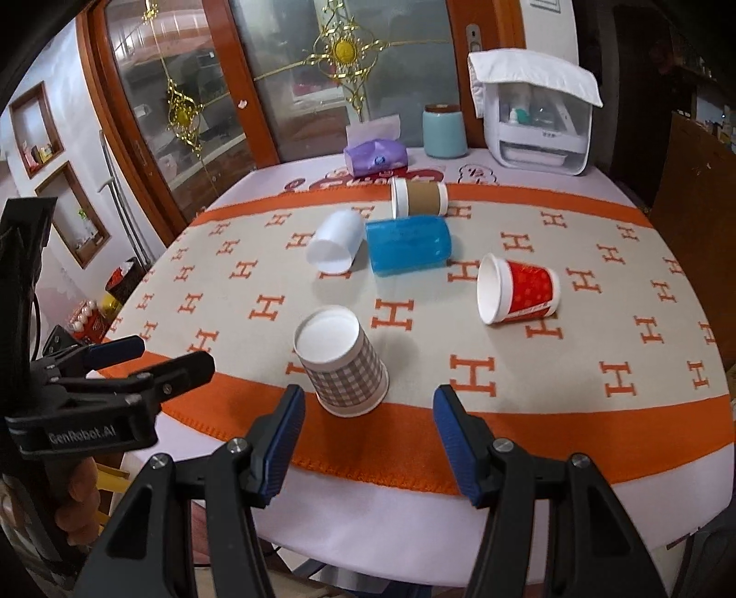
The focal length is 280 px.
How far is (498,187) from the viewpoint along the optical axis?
467 millimetres

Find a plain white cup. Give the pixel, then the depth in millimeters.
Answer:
(335, 243), 337 millimeters

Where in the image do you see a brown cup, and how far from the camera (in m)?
[420,197], 0.387 m

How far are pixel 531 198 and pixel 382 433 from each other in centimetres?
47.7

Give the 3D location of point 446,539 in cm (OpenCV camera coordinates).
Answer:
(6.0, 17.4, 16.3)

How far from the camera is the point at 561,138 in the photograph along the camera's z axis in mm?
412

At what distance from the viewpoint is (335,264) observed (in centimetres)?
36.5

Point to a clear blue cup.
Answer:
[408, 245]

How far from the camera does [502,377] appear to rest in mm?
242

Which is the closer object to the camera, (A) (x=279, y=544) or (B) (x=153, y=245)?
(A) (x=279, y=544)

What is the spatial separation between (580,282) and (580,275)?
1.6 centimetres

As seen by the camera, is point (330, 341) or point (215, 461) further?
point (330, 341)

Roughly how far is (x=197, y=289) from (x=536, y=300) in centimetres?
50.3

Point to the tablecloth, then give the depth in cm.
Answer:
(598, 322), 25.1 cm

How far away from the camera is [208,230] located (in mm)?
577

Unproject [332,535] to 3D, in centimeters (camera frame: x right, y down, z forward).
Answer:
(-3.0, 18.1, 17.9)

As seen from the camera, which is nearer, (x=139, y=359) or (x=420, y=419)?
(x=420, y=419)

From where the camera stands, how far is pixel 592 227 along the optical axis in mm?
357

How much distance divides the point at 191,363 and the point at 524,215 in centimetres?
48.8

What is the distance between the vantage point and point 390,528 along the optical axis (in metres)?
0.177

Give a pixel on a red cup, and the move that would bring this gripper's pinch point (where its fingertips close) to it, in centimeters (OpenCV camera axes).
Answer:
[518,290], offset (13.8, -6.1, 10.7)

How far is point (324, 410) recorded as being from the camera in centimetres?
25.5
